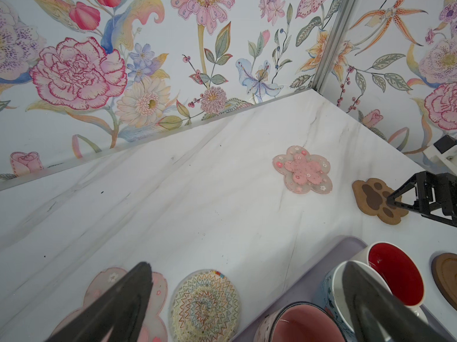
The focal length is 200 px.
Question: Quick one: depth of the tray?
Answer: 33.0 centimeters

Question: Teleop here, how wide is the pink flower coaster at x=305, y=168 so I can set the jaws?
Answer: 14.3 centimeters

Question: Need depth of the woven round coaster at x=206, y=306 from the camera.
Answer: 30.7 centimeters

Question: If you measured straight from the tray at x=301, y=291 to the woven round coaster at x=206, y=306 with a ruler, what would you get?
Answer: 15.7 centimeters

